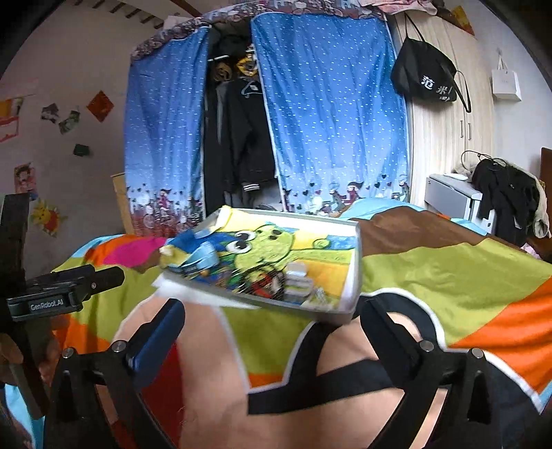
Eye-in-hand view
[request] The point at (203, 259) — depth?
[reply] The camera is separated from the point at (203, 259) by 358 mm.
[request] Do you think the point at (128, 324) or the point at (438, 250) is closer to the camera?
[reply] The nearer to the camera, of the point at (128, 324) and the point at (438, 250), is the point at (128, 324).
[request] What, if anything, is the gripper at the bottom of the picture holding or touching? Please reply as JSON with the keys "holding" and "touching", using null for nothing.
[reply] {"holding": null, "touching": null}
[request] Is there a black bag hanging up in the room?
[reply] Yes, on the wardrobe.
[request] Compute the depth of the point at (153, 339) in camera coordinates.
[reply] The scene depth at the point at (153, 339) is 69 mm.
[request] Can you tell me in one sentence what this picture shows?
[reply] A tray of assorted small items sits on a bed with a colourful patterned cover, with black robotic grippers in the foreground and blue curtains, hanging clothes and a pale wardrobe behind.
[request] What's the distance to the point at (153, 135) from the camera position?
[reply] The image puts the point at (153, 135) at a depth of 986 mm.
